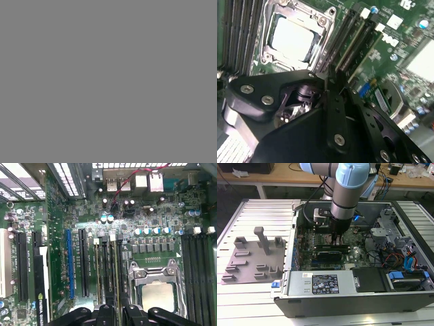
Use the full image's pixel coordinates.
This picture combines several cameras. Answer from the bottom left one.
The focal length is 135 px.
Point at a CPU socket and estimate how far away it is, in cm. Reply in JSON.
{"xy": [157, 293], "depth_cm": 18.0}
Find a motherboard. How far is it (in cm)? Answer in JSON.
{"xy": [68, 214], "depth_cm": 18.6}
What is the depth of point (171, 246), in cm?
18.4
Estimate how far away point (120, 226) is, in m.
0.189
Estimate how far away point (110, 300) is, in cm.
13.4
